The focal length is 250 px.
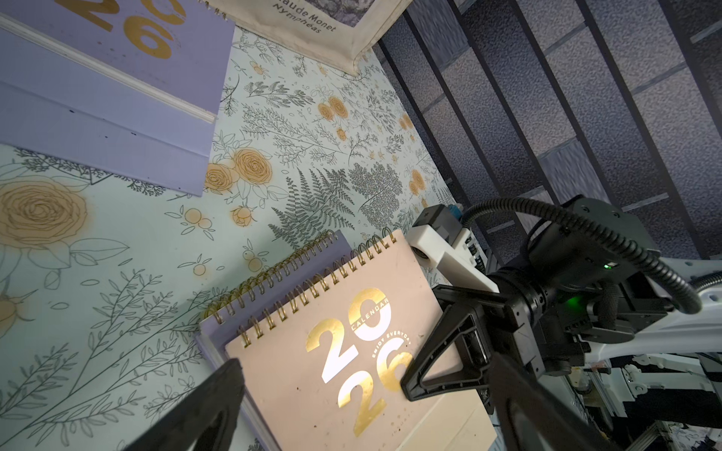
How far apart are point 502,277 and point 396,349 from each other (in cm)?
12.5

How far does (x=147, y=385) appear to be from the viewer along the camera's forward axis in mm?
154

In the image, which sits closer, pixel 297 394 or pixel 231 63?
pixel 297 394

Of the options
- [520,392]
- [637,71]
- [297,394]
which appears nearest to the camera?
[520,392]

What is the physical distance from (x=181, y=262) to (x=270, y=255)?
0.232 feet

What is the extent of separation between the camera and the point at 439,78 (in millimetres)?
638

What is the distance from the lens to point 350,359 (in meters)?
0.189

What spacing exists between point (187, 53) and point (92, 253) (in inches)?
7.34

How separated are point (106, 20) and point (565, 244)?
0.407m

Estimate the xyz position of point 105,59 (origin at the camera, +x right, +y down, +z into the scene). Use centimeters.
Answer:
(-19.7, -11.7, 19.2)

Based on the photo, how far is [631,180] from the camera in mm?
525

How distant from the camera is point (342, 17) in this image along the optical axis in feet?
1.198

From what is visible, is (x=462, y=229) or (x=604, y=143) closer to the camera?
(x=462, y=229)

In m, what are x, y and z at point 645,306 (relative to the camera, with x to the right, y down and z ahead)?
(0.253, 0.069, 0.228)

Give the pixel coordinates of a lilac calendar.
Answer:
(326, 259)

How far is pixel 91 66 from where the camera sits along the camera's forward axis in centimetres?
18.6

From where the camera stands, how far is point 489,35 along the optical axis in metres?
0.561

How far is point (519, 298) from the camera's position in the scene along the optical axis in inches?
8.47
